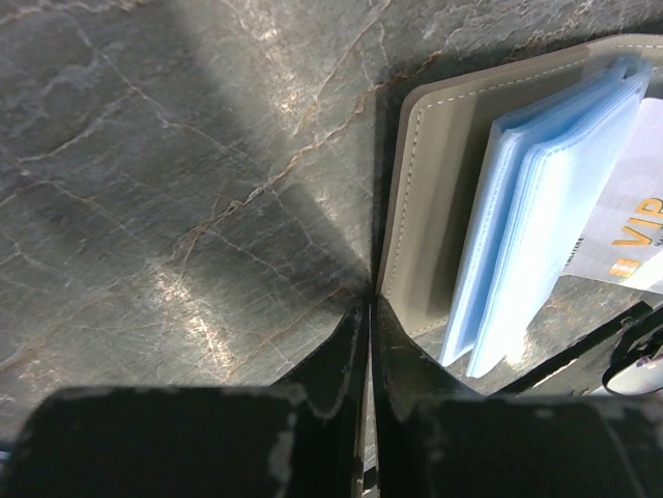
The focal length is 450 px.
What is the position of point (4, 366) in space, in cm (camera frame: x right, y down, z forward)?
(-7.2, 2.6, 10.6)

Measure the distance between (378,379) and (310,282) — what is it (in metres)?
0.05

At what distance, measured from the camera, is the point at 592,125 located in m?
0.10

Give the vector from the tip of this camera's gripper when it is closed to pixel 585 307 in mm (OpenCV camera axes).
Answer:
(139, 16, 105)

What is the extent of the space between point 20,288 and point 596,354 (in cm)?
36.7

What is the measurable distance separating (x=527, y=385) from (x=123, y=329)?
279 mm

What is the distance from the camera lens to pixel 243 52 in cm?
8.3

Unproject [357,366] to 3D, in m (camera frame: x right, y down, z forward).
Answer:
(0.005, 0.023, 0.089)

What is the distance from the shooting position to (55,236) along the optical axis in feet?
0.30

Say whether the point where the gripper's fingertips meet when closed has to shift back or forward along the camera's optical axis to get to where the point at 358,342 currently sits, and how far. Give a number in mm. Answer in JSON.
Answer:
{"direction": "back", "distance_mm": 47}

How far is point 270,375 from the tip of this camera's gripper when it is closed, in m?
0.04

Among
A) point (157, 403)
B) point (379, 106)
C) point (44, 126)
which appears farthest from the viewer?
point (379, 106)

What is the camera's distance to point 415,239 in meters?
0.13

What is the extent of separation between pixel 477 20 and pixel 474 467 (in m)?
0.10

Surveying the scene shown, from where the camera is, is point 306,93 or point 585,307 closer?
point 306,93

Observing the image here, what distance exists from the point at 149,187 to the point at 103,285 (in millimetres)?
27

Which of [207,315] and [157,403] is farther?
[207,315]

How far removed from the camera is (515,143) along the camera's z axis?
0.10 m

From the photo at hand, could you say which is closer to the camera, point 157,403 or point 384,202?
point 157,403

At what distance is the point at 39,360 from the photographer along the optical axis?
10.9 centimetres

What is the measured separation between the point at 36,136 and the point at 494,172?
0.09 metres

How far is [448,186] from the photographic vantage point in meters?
0.12

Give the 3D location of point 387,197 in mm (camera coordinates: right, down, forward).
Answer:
(16, -14, 122)

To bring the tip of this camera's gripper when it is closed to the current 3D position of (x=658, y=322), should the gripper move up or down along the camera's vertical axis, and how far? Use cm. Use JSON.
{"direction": "down", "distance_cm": 4.0}

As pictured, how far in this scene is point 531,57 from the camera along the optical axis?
0.11m

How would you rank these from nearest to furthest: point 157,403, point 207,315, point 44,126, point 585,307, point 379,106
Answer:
point 157,403 < point 44,126 < point 379,106 < point 207,315 < point 585,307

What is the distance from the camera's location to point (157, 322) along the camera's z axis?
0.12 meters
